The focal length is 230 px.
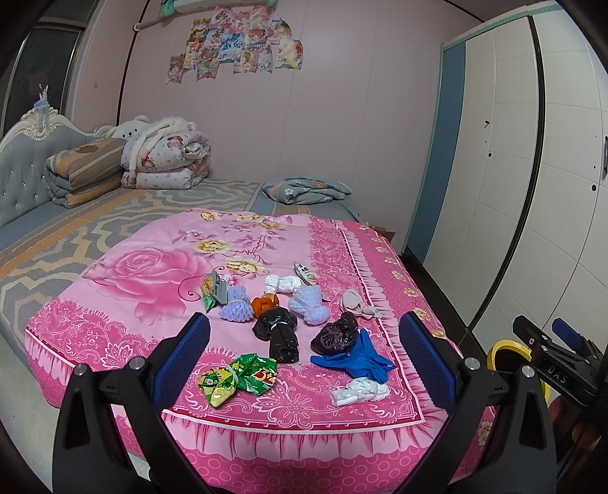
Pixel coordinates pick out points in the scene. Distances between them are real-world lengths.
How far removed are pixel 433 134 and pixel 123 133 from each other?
263.3 cm

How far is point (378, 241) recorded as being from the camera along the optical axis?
2.950 ft

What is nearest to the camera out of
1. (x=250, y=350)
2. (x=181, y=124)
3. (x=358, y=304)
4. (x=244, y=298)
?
(x=250, y=350)

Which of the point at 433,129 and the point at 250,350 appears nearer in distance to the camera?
the point at 250,350

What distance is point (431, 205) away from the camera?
1626 millimetres

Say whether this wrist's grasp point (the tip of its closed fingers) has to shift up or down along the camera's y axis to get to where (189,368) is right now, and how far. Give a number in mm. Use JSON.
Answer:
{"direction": "down", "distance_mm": 18}

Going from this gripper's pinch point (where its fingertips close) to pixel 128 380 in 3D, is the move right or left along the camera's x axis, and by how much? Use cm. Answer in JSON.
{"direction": "left", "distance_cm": 5.9}

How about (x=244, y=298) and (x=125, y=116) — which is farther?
(x=125, y=116)

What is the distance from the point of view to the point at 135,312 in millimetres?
341

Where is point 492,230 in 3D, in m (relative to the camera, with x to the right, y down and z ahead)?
(0.992, -0.085, 0.947)

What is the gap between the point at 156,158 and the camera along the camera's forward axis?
3.968ft

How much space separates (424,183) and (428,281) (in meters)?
0.83

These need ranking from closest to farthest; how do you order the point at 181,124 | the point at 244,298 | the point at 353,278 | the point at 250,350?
the point at 250,350 → the point at 244,298 → the point at 353,278 → the point at 181,124

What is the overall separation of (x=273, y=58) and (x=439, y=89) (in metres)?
1.41

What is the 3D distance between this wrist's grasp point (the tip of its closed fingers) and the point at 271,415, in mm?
212

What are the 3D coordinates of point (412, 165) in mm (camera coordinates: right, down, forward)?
(902, -685, 1748)

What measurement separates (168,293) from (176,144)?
1199 mm

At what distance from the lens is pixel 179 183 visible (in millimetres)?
1352

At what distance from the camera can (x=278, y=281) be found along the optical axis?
51.0 cm

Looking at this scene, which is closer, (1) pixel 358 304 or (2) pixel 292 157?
(1) pixel 358 304

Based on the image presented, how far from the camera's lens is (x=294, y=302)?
1.461 feet

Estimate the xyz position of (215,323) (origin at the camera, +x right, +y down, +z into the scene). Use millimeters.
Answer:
(-163, 140, 386)

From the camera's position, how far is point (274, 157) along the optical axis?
5.830ft

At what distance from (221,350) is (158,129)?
1615 millimetres

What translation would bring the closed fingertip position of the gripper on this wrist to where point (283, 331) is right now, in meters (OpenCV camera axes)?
(-0.036, 0.102, 0.227)

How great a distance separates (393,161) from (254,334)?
5.938ft

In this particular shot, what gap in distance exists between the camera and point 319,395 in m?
0.28
